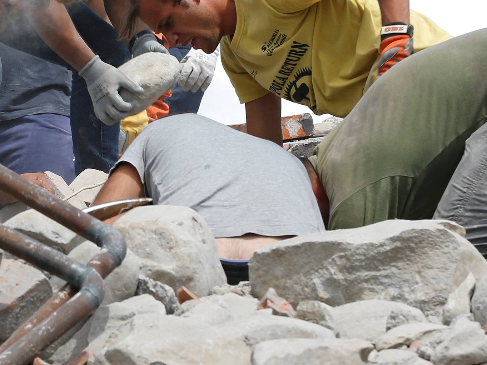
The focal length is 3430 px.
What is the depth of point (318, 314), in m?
6.979
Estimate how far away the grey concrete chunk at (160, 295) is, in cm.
711.6
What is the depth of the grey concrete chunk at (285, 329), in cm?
641.7
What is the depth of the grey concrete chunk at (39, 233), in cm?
714.1
